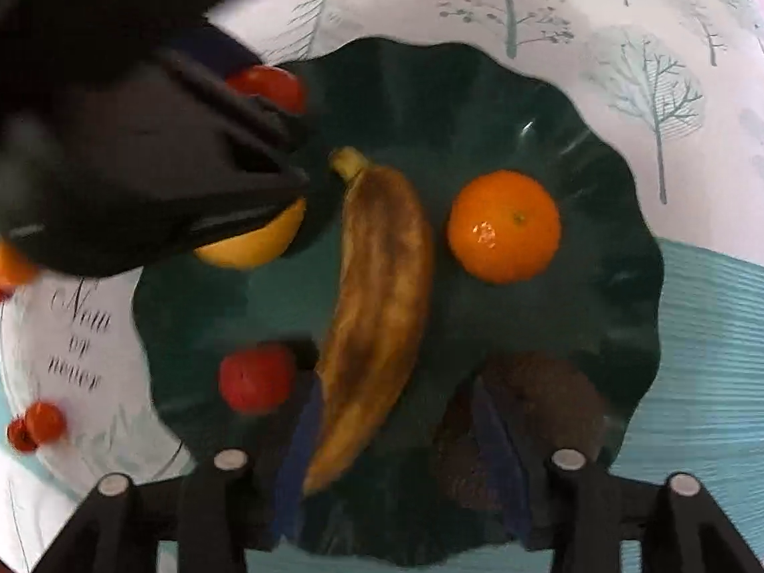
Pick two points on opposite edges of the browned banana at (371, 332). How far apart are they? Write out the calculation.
Physical size ≈ 11.3 cm
Endpoints: (361, 452), (387, 167)
Apparent size = √((387 - 361)² + (452 - 167)²) = 286 px
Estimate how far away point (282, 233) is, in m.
0.152
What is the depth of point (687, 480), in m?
0.063
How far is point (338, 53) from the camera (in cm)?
17.8
